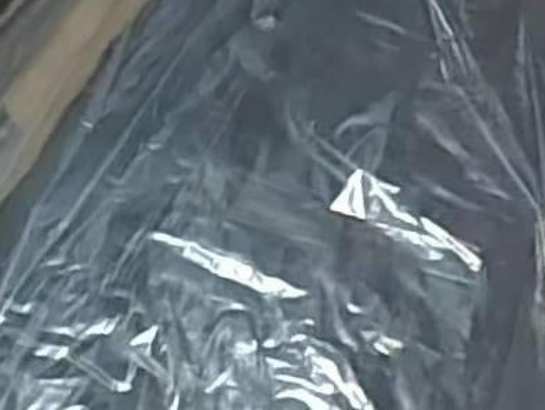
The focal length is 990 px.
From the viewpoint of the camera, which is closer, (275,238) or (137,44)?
(275,238)

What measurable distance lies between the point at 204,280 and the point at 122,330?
1.29 inches

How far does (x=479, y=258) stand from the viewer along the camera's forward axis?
34.4 cm

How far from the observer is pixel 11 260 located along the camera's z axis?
35.2 centimetres

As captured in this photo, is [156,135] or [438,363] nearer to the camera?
[438,363]

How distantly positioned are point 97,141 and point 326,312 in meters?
0.117

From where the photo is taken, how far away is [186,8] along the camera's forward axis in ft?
1.392

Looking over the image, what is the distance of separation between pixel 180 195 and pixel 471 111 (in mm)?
119

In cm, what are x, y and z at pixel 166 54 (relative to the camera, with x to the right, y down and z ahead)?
(-4.4, -6.2, 40.9)

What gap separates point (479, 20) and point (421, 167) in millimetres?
96

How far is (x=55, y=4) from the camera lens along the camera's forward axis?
0.429m

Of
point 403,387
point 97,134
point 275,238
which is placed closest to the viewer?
point 403,387

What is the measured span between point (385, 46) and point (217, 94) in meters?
0.074

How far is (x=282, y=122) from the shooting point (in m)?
0.388

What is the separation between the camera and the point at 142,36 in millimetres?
419

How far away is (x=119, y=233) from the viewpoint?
0.358m

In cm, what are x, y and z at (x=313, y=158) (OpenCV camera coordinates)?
(1.6, -1.8, 37.6)

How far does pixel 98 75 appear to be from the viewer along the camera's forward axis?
1.330 feet

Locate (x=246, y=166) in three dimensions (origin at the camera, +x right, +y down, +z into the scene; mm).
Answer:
(-10, -15, 373)

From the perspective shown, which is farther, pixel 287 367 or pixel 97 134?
pixel 97 134

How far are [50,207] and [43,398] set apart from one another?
0.078m

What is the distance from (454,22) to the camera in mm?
393

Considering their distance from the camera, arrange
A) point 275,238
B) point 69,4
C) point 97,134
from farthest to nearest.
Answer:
1. point 69,4
2. point 97,134
3. point 275,238
